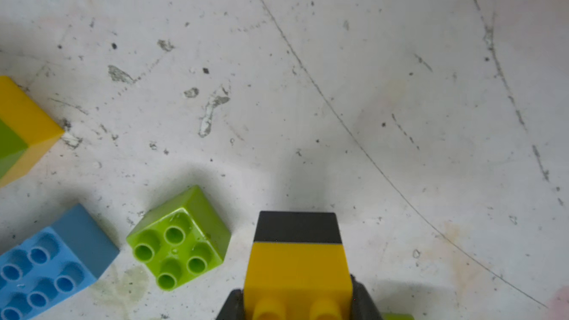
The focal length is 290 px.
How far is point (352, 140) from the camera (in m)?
0.14
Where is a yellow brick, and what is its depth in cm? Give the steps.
Position in the image: (297, 280)
Edges: (244, 309), (348, 313)
Size in pixels = √((348 − 244)² + (313 − 309)²) = 104 px
Physical size ≈ 3.0 cm
Depth = focal length × physical size / size in pixels = 290 × 3.0 / 104 = 8.4 cm
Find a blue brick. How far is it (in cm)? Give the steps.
Position in the image: (58, 260)
Edges: (13, 248), (51, 306)
Size in pixels = √((51 − 13)² + (306 − 248)²) = 69 px
Physical size ≈ 3.0 cm
Depth = focal length × physical size / size in pixels = 290 × 3.0 / 69 = 12.6 cm
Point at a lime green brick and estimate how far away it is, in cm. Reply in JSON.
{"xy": [181, 237], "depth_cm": 12.4}
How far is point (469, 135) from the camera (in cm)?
13.5
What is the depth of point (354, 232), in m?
0.15
